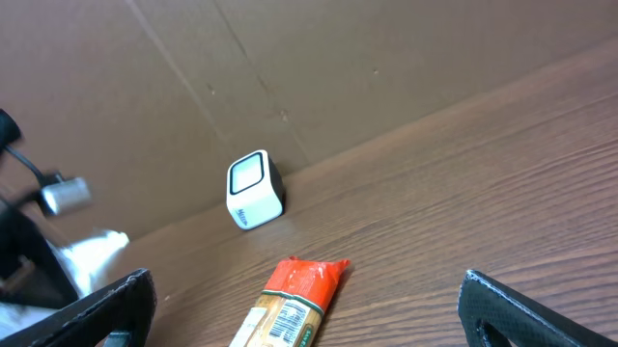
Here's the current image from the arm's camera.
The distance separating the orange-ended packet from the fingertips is 22.6 centimetres.
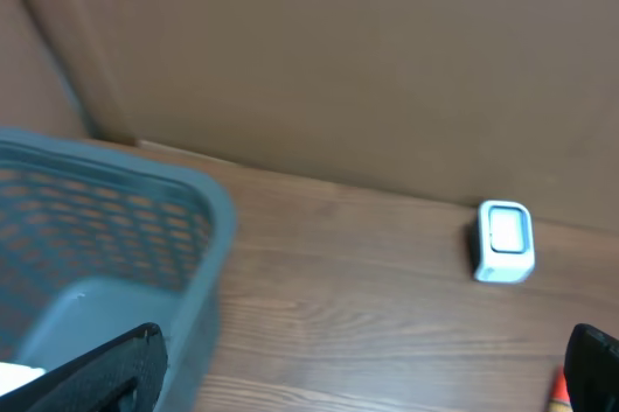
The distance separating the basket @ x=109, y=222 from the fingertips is 43.3 centimetres.
